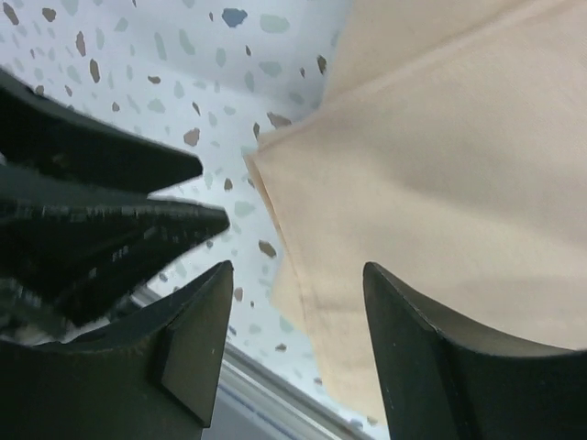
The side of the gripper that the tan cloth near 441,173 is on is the right.
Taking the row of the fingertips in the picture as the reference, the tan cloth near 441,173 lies above it.
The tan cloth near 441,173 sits 18 centimetres from the camera.
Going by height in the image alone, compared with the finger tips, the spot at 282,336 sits lower.
